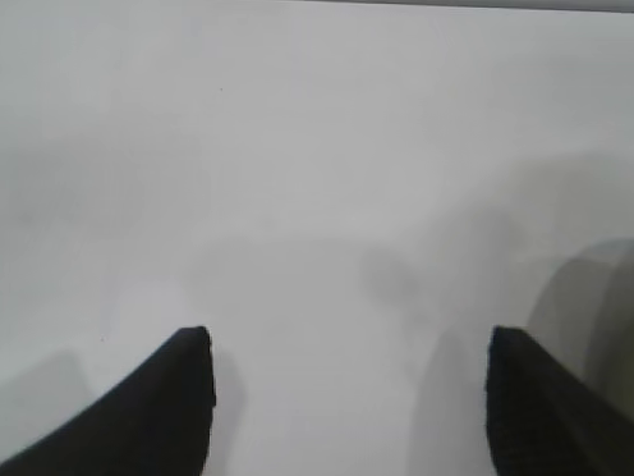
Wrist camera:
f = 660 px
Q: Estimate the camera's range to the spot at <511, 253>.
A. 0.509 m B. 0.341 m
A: B
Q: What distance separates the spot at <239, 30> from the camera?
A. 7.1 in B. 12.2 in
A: B
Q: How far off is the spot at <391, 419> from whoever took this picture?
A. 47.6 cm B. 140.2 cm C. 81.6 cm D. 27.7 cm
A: D
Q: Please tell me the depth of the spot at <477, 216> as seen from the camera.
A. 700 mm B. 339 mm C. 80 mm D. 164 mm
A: B
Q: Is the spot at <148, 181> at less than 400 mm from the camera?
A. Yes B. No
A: A
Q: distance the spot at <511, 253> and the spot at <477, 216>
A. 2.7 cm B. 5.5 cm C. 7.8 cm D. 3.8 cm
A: A
